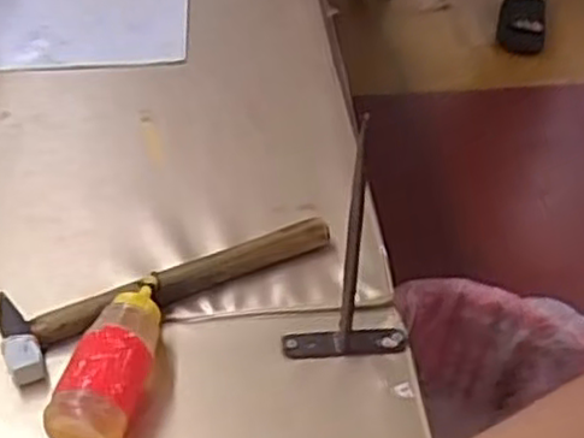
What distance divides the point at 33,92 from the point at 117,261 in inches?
10.10

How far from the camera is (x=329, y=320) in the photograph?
58.1cm

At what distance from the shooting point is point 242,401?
1.757 feet

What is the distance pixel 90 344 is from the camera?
1.644 feet

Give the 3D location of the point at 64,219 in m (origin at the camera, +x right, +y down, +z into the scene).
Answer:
(-0.188, 0.001, 0.660)

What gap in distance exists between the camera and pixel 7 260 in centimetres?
62.7

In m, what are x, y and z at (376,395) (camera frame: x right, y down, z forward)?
(0.051, 0.115, 0.543)

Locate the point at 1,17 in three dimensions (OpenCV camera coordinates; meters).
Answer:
(-0.328, -0.226, 0.912)

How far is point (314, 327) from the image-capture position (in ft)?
1.900

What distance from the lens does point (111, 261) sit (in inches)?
24.86

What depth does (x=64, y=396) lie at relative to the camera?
471 mm

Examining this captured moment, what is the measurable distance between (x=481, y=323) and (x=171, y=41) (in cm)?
55.9

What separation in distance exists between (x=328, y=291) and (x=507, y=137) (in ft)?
5.163

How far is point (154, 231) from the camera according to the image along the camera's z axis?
0.652 metres

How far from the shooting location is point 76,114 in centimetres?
76.7
